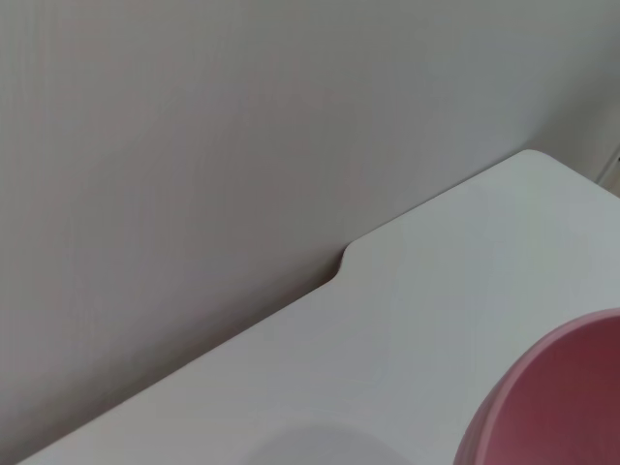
How far away from the viewer does the grey wall at (194, 145) sit? Measure in inches.
=> 12.7 inches.
How far back from the lens is the spot at pixel (280, 241)? Measure in inches.
=> It's roughly 17.8 inches from the lens.
From the camera, how far is the spot at pixel (593, 220)? Measure in inches.
=> Somewhere near 26.2 inches.
Estimate the camera's range to the spot at pixel (192, 294). Measure in inches.
=> 16.1 inches.
Estimate how far from the lens the spot at pixel (459, 389) is. Measure in inches.
=> Maybe 17.4 inches.
